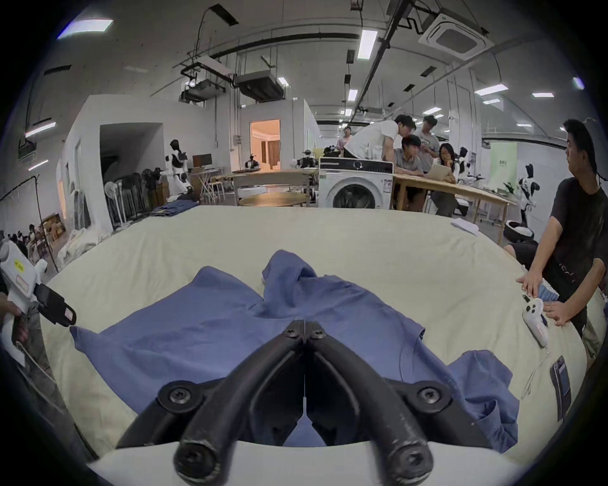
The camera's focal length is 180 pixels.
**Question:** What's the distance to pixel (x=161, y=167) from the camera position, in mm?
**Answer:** 3519

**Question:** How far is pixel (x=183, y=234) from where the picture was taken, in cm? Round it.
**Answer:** 60

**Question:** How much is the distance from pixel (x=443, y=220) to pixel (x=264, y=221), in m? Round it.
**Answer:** 0.92

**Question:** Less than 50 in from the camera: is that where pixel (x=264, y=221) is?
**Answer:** Yes

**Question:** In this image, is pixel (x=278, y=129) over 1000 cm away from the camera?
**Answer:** No

